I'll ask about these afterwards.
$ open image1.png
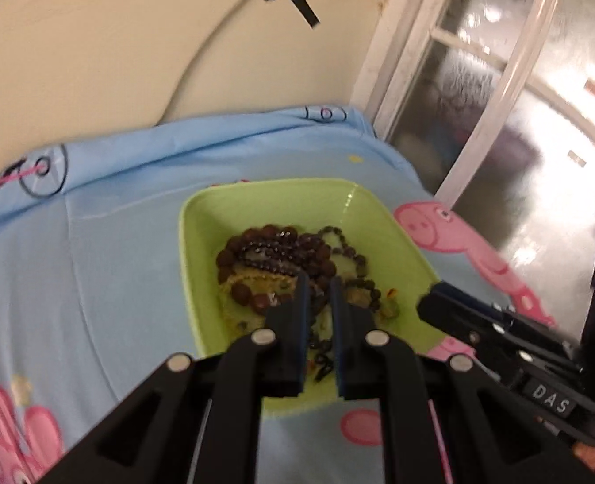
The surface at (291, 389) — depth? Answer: 0.067 meters
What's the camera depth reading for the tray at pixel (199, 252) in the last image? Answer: 0.190 meters
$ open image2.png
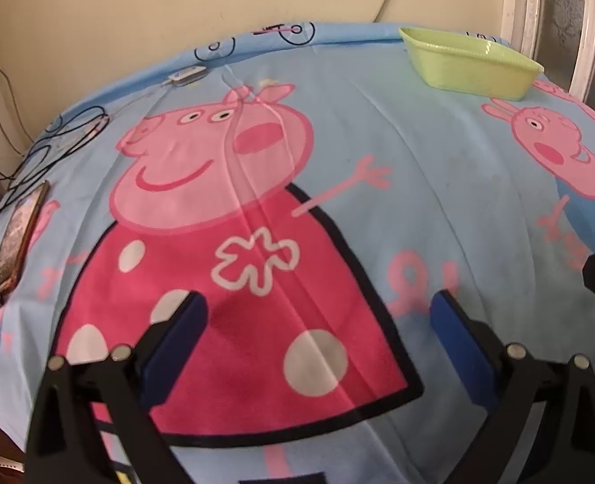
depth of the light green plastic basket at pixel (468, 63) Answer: 0.190 meters
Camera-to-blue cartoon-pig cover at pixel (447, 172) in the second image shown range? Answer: 0.153 meters
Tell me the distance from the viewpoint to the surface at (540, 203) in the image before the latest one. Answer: 0.312 meters
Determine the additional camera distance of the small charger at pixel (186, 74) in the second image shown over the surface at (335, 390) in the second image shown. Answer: 0.278 meters
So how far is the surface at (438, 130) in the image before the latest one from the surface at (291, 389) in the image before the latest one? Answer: 0.527 meters
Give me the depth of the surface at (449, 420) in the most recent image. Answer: 0.076 meters
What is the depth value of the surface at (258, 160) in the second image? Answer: 0.184 meters
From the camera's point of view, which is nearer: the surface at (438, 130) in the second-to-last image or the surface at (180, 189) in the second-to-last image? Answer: the surface at (180, 189) in the second-to-last image
